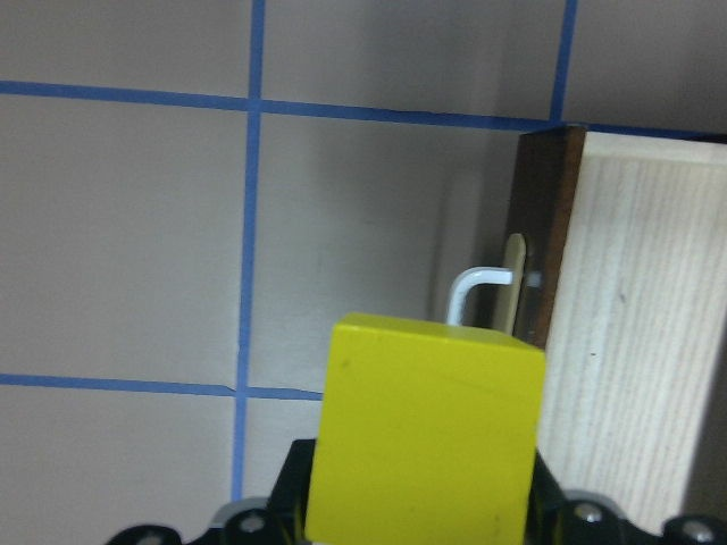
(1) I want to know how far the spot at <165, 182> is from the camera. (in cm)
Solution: About 42.8 cm.
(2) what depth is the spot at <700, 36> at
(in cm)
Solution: About 41.5 cm.
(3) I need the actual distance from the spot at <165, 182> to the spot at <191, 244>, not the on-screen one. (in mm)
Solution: About 54 mm.
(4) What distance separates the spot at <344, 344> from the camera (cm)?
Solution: About 12.9 cm.
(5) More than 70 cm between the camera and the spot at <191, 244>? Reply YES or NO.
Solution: NO.
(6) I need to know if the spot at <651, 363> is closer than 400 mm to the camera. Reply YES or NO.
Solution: YES.
